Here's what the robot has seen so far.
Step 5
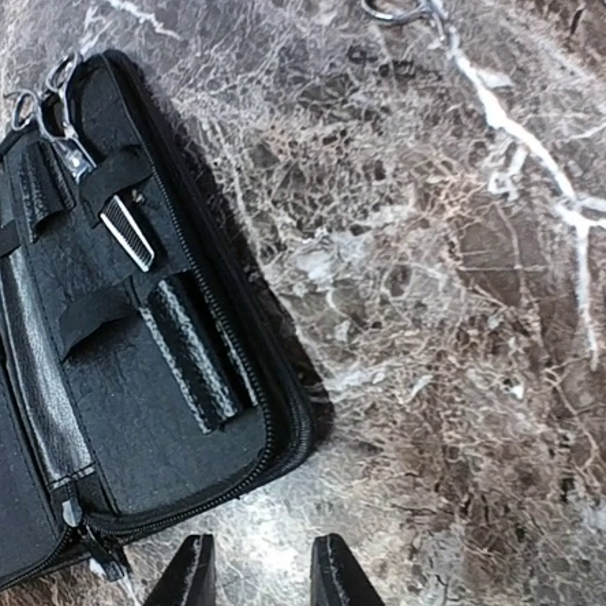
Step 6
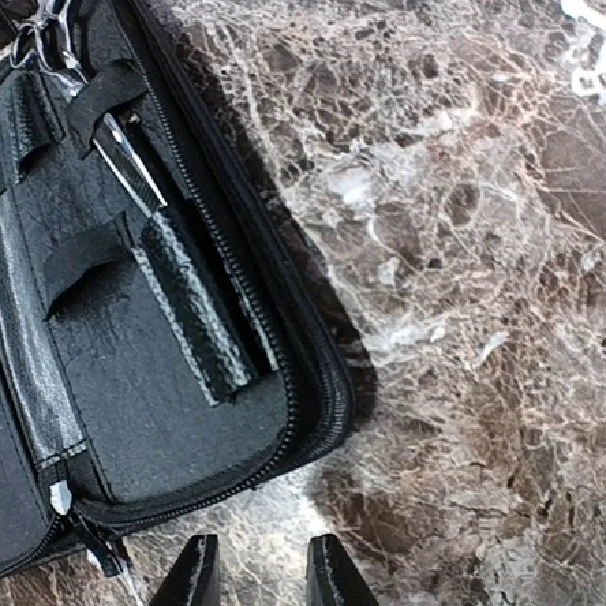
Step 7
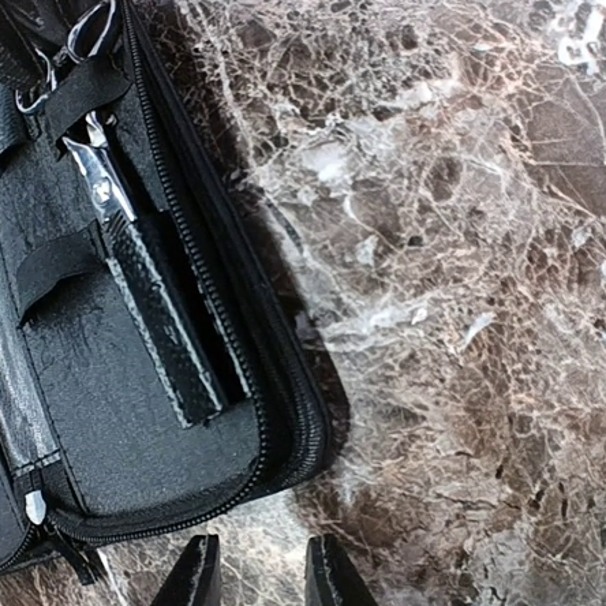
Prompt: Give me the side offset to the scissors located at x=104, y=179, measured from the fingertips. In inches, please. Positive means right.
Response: -1.8

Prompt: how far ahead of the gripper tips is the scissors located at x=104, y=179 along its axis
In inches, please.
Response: 2.7

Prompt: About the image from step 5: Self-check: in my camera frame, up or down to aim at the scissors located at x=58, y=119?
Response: up

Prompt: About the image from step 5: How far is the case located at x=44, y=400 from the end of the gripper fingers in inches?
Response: 5.2

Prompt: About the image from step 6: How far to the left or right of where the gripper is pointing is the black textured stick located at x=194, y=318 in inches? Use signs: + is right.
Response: -0.7

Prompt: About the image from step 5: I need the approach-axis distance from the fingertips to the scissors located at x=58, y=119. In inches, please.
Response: 6.9

